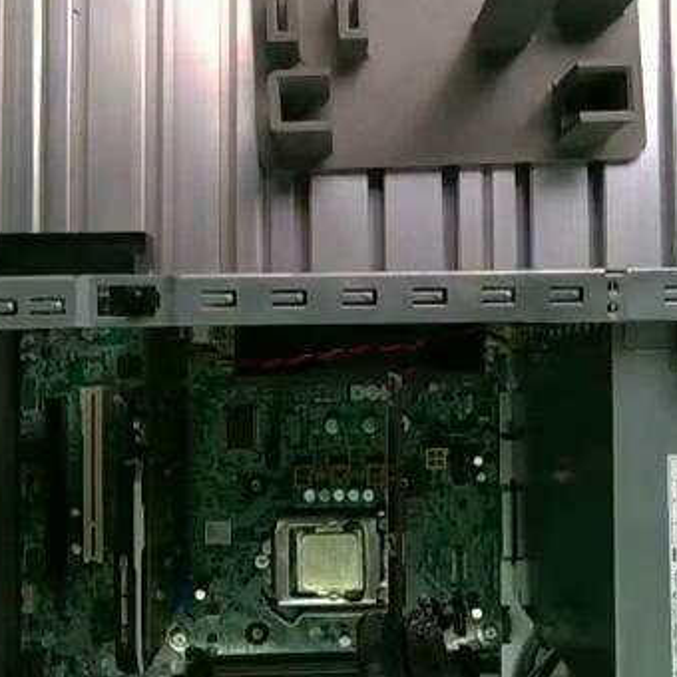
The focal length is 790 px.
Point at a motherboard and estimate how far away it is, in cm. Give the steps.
Pixel: (208, 470)
Endpoints: (22, 553), (502, 553)
Size in pixels = 502 - 22 = 480 px
Real size ≈ 24.3 cm
Depth = focal length * real size / size in pixels = 790 * 24.3 / 480 = 40.0 cm
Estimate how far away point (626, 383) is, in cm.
26.6
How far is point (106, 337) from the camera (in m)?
0.401
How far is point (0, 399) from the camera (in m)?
0.374
